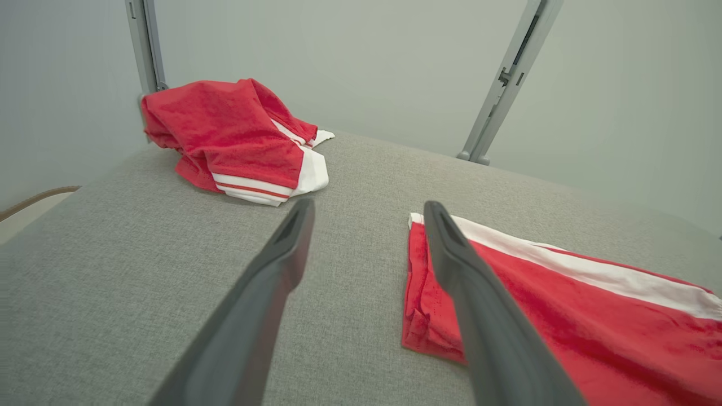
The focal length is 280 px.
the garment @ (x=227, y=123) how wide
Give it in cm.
12.2 centimetres

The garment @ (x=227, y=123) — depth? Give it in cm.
28.2 centimetres

